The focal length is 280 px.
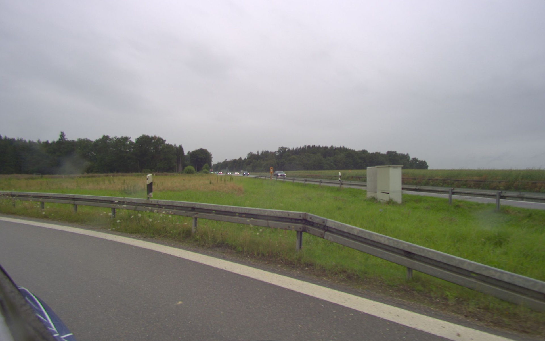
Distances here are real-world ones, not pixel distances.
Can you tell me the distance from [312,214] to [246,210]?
208 cm

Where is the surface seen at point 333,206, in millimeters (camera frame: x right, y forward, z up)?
(2410, 10479, -1329)

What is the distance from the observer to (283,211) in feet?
30.7

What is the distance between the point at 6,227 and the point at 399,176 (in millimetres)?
13830

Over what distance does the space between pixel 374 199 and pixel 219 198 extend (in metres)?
7.18

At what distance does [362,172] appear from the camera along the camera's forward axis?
45236 mm

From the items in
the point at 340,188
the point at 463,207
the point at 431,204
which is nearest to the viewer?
the point at 463,207

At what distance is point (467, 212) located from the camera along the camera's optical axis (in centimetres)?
1033

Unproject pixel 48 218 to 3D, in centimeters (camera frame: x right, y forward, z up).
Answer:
(-673, 866, -145)

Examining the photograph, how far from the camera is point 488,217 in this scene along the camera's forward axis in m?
9.44

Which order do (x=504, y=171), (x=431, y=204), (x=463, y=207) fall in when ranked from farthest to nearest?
(x=504, y=171)
(x=431, y=204)
(x=463, y=207)

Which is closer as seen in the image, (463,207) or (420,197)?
(463,207)

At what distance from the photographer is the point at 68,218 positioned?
8.32 meters

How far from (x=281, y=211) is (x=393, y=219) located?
127 inches

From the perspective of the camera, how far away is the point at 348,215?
8526mm

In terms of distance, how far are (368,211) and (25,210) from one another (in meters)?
12.0

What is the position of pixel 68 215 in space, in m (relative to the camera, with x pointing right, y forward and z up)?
(-6.22, 8.81, -1.40)

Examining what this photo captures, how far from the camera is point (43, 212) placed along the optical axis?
368 inches

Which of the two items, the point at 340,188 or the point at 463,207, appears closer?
the point at 463,207

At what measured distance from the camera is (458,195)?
37.9 feet

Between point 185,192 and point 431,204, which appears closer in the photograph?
point 431,204

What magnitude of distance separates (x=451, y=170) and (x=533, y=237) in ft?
87.8

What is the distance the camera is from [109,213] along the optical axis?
9.06 metres
